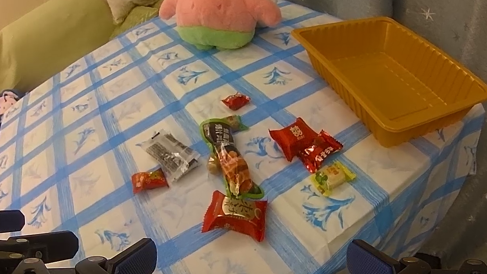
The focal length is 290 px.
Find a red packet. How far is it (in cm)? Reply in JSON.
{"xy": [242, 215], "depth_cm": 29.1}
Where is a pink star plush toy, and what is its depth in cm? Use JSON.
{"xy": [216, 12], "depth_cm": 47.0}
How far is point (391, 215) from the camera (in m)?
0.310
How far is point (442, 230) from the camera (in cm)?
76.8
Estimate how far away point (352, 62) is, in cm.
47.6
